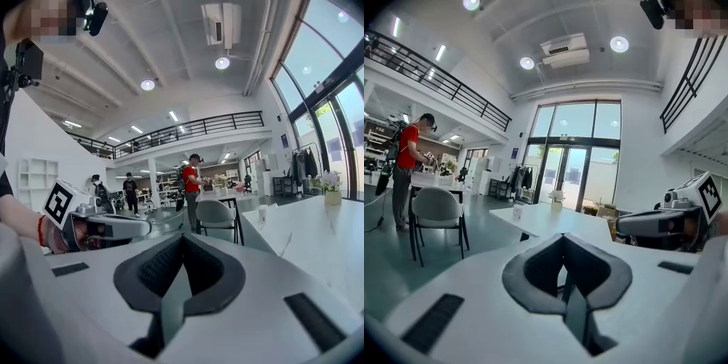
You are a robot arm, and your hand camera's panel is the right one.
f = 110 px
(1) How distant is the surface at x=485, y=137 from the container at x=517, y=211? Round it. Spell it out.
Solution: Five hundred forty-seven centimetres.
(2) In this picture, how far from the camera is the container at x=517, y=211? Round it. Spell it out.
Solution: Fifty-eight centimetres.
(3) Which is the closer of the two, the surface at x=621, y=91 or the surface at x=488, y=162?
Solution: The surface at x=621, y=91.
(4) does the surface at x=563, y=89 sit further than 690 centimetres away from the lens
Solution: Nope.
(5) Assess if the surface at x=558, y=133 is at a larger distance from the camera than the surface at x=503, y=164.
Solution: Nope.
